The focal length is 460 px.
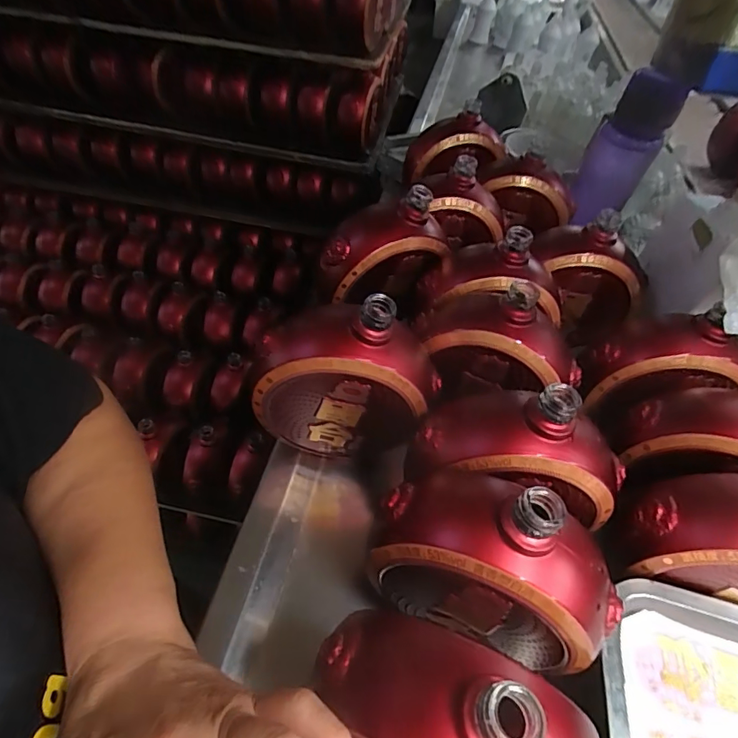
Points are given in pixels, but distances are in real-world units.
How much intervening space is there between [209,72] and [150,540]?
3.059 ft

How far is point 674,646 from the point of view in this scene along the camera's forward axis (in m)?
0.291

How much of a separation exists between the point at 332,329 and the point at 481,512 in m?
0.155

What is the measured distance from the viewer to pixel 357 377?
1.012 ft

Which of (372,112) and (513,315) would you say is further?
(372,112)

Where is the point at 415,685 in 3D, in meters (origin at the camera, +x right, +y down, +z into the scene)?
(0.019, 0.136, 0.197)

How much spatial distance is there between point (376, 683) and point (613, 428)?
309mm

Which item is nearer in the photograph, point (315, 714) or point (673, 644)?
point (315, 714)

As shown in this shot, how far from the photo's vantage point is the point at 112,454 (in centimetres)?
29.8

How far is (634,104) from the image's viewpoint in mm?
549

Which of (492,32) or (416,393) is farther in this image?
(492,32)

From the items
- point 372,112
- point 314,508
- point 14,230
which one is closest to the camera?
point 314,508

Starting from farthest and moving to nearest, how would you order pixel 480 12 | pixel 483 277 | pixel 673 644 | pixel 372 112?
pixel 480 12
pixel 372 112
pixel 483 277
pixel 673 644

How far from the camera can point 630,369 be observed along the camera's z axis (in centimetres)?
40.6

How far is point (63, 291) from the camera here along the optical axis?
0.933 metres

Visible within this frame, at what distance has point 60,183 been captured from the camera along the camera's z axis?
111.4 cm

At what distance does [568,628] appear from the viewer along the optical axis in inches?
9.15

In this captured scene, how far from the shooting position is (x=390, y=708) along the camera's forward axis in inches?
7.57

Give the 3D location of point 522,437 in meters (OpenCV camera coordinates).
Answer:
(0.095, 0.042, 0.293)

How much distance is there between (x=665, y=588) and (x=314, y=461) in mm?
263

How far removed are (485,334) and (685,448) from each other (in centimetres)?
16.2

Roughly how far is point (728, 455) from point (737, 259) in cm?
14.4

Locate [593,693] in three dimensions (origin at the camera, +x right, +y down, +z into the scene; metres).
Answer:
(0.123, 0.178, 0.258)
